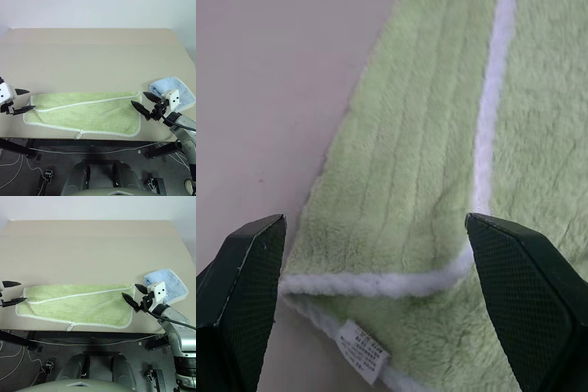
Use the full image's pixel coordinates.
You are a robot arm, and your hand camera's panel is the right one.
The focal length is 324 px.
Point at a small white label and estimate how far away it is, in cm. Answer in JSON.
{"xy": [363, 349], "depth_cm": 11.7}
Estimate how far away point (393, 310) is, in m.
0.119
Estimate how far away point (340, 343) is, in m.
0.121
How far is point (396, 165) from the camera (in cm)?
14.9
